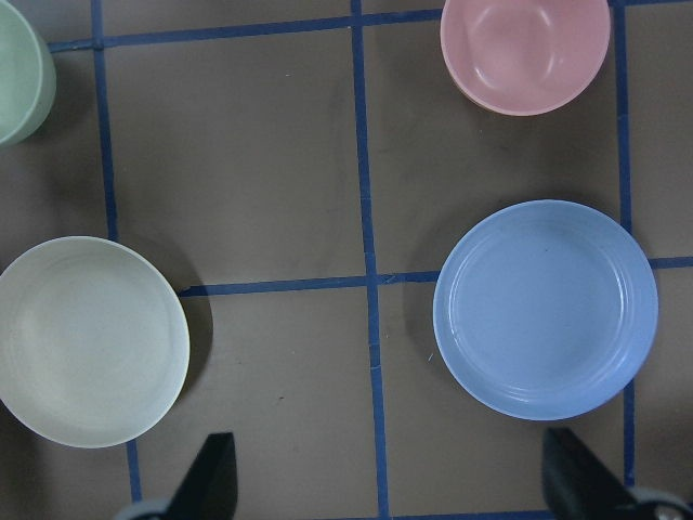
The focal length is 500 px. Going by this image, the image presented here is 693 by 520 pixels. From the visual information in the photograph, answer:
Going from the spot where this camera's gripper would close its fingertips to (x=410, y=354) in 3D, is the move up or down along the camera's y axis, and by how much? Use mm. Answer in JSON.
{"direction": "down", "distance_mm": 34}

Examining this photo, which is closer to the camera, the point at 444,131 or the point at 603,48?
the point at 603,48

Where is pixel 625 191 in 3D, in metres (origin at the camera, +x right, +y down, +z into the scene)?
(0.257, -0.064, 0.467)

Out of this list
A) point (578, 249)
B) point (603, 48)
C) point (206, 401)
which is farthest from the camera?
point (206, 401)

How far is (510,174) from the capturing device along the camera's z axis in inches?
18.52

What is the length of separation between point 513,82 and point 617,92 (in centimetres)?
9.9

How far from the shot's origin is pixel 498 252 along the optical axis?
47.0cm

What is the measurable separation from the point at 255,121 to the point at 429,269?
0.216m

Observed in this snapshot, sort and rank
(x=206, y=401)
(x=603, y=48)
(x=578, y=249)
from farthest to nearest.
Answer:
(x=206, y=401) > (x=578, y=249) > (x=603, y=48)

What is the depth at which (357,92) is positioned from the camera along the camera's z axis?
47.1 centimetres

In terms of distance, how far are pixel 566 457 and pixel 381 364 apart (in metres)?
0.361

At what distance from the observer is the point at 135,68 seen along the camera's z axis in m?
0.478

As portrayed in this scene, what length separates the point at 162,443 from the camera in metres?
0.502

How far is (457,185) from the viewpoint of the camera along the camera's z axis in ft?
1.553

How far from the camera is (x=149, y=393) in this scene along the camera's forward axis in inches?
19.28

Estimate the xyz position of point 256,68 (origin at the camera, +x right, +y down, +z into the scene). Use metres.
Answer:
(-0.087, -0.180, 0.473)

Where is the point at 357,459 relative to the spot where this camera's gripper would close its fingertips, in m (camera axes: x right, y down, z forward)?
(-0.003, 0.139, 0.334)

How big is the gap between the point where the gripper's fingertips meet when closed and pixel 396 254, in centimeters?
32.8

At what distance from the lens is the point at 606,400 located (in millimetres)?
460

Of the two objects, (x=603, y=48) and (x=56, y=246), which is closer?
(x=603, y=48)

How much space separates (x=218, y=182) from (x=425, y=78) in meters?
0.218

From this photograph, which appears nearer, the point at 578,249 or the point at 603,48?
the point at 603,48

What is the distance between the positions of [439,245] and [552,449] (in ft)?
1.136

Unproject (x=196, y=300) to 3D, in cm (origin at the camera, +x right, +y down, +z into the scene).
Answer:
(-14.8, 3.9, 49.0)

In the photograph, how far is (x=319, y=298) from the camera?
1.593 ft

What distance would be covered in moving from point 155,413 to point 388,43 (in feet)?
1.350

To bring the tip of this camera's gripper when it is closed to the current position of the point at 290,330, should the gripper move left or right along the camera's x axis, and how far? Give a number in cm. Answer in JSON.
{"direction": "left", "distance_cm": 6.8}
